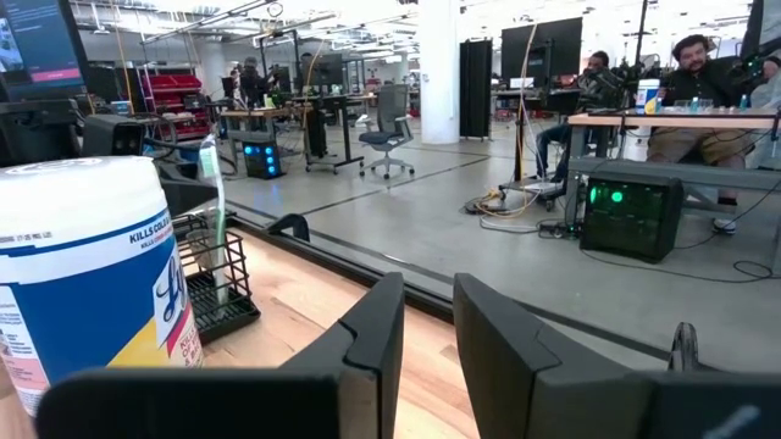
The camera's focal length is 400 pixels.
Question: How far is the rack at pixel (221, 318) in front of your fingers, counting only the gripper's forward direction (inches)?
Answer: 10.7

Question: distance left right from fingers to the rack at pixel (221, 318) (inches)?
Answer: 7.8 left

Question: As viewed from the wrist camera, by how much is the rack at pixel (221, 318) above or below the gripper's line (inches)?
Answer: 7.8 down

